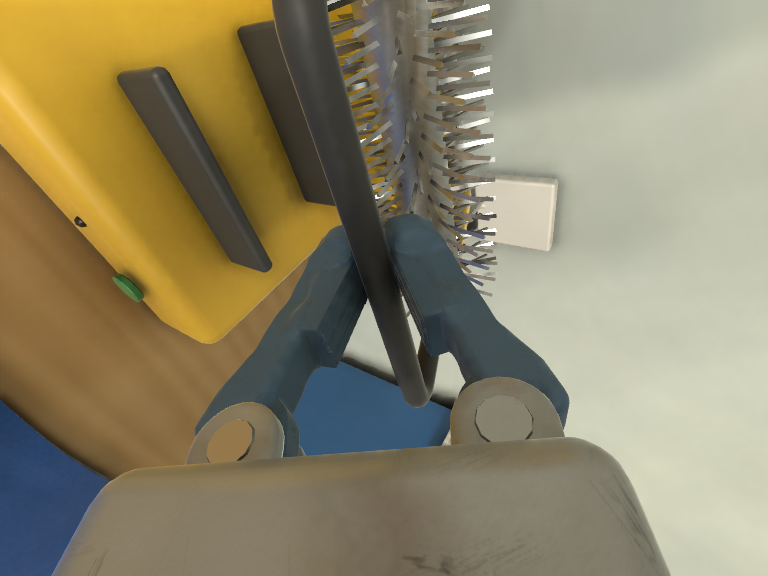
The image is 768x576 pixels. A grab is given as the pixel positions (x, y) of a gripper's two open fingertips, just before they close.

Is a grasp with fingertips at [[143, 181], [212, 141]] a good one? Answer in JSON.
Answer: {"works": true}

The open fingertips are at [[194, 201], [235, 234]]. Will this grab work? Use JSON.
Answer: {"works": false, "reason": "too_narrow"}

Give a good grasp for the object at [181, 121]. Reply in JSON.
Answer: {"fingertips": [[123, 186], [228, 140]]}

